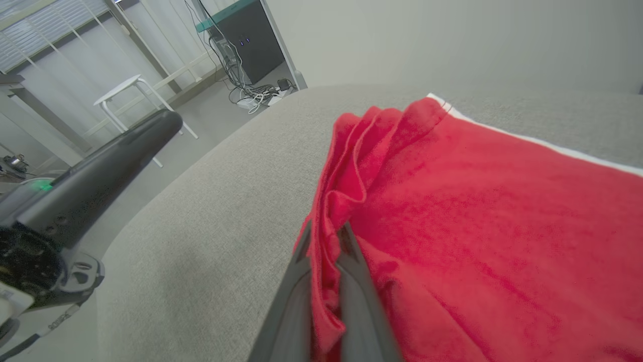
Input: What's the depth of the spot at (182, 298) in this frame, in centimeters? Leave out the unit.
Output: 22.1
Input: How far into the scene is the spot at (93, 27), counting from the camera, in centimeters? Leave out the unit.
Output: 218.0
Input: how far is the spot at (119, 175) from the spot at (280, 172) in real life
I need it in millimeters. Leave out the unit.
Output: 181
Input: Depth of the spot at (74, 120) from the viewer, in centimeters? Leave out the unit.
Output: 225.1
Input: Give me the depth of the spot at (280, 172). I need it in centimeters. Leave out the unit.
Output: 28.7
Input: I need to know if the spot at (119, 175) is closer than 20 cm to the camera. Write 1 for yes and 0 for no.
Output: 1
